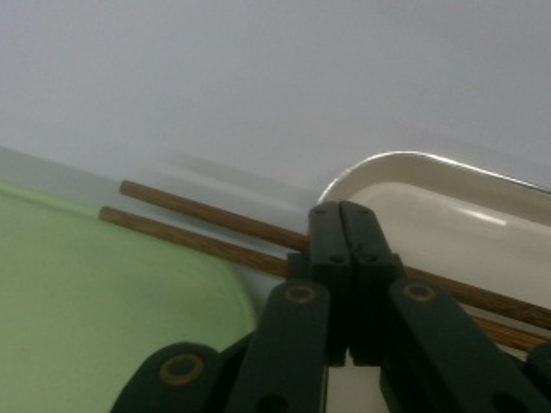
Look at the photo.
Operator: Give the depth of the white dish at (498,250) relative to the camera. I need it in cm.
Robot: approx. 12.4cm
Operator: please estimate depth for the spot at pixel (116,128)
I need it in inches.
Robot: approx. 5.3in
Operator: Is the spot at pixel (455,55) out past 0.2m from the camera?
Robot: no
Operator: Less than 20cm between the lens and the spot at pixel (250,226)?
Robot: yes
